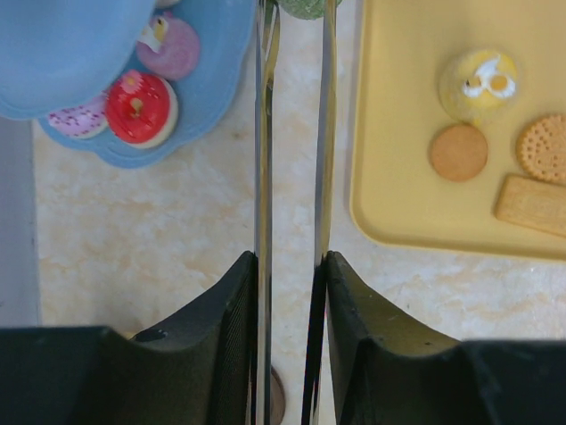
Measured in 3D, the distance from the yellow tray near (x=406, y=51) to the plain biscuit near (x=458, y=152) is 9 centimeters.
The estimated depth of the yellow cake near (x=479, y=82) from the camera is 26 centimeters.
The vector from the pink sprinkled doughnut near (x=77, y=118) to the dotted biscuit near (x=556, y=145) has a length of 40 centimeters.
